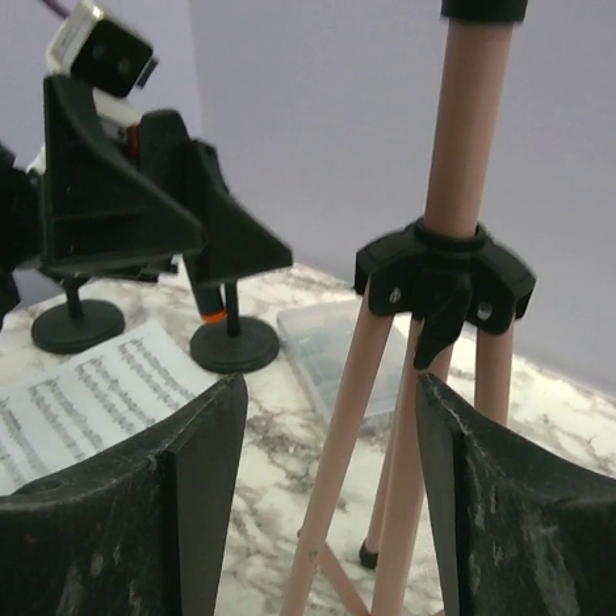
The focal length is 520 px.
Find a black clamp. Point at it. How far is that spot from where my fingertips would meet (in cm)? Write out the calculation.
Where the fingertips would meet: pixel (327, 386), depth: about 14.9 cm
Black clamp: pixel (439, 279), depth: about 17.4 cm
Ahead = object depth - fingertip depth = 17.4 - 14.9 = 2.5 cm
Right of the fingertips: about 3.6 cm
Down from the fingertips: about -3.3 cm
Straight-line distance = sqrt(ahead^2 + right^2 + down^2) = sqrt(2.5^2 + 3.6^2 + (-3.3)^2) = 5.5 cm
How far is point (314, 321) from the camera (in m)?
0.651
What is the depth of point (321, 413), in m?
0.525
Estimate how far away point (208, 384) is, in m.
0.595
